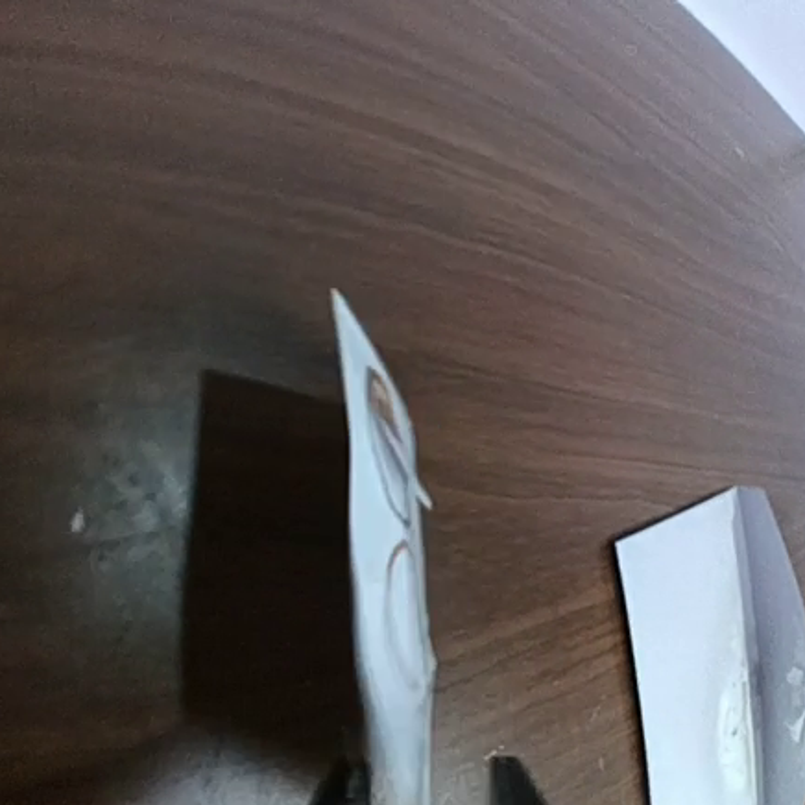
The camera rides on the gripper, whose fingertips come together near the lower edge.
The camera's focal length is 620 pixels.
Could you work out how far sideways the hand has to go to line up with the envelope @ (737,730) (cm)? Format: JSON Use signs: + is right. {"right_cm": 15.1}
By how much should the gripper move forward to bring its tips level with the envelope @ (737,730) (cm)? Format: JSON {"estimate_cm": 12.0}
